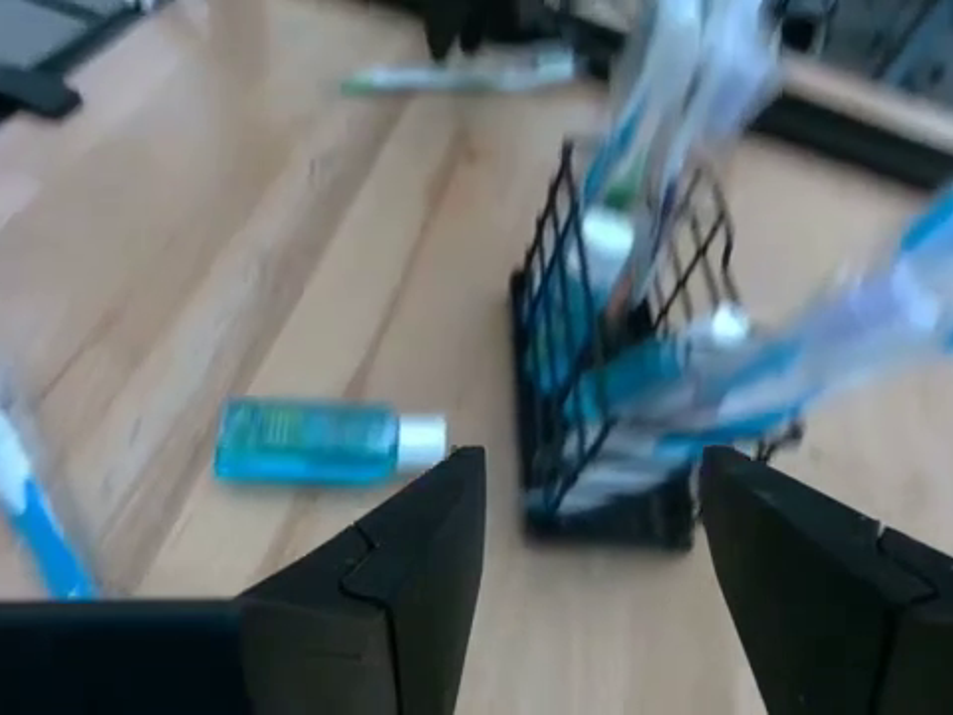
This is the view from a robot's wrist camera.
Operator: How far does the TCP still need to travel forward to reach the level of the toothbrush at (0, 453) (mm)? Number only.
Robot: 115
Operator: how much left or right till im lined up with the toothbrush at (0, 453)
I need it in mm.
Robot: left: 212
